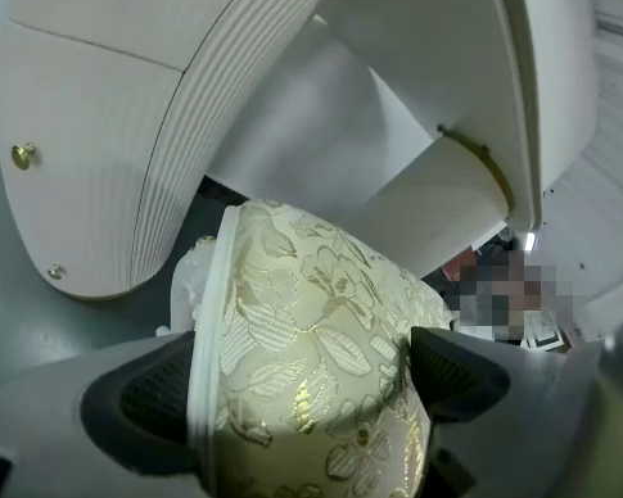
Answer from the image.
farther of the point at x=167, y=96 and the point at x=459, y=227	the point at x=459, y=227
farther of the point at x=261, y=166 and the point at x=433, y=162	the point at x=261, y=166
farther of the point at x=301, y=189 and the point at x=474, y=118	the point at x=301, y=189
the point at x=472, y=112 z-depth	26 centimetres
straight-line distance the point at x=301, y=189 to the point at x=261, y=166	19 centimetres
